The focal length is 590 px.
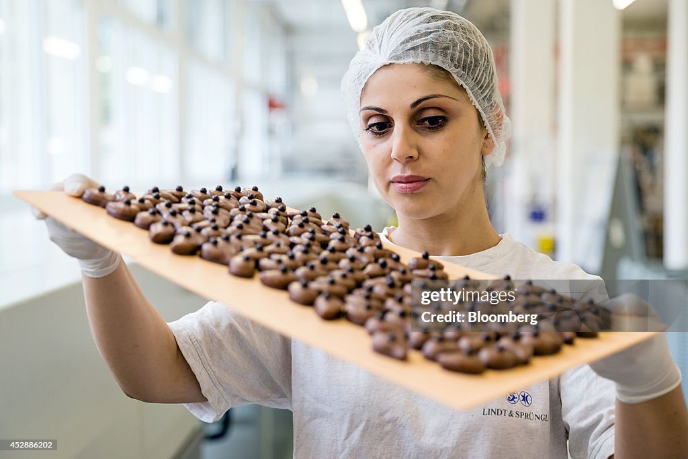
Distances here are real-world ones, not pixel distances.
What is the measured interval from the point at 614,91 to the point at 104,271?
20.3 ft

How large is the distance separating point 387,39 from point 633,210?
386 centimetres

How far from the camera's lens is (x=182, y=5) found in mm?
6887

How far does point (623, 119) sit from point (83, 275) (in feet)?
32.2

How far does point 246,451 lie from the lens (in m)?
2.81

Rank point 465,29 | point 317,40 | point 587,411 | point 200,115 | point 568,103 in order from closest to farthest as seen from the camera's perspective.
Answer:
point 587,411, point 465,29, point 568,103, point 200,115, point 317,40

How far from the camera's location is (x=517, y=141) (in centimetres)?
820

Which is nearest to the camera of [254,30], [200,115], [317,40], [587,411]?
[587,411]

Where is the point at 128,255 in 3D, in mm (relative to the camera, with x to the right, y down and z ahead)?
(-309, 37, 842)

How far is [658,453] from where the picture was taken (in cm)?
100

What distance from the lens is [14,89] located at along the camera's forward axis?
3695 mm

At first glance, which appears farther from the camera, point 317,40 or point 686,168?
point 317,40

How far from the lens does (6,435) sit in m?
1.15

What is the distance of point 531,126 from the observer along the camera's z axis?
26.7 ft

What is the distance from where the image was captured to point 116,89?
5.49m

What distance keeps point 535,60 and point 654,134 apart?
8.77ft

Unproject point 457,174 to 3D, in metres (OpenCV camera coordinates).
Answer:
(0.25, -0.12, 1.27)

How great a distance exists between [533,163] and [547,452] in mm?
6564

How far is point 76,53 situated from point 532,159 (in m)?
5.30

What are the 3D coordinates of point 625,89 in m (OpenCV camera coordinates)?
(4.36, -2.17, 9.09)

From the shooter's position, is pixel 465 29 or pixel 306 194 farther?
pixel 306 194

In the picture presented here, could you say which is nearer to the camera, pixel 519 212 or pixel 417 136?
pixel 417 136

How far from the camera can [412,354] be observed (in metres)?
0.75
